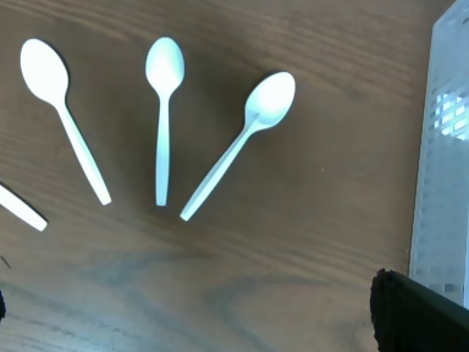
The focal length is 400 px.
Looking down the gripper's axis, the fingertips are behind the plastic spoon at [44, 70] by 28.9 centimetres.
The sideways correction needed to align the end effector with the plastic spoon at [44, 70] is 12.6 centimetres to the left.
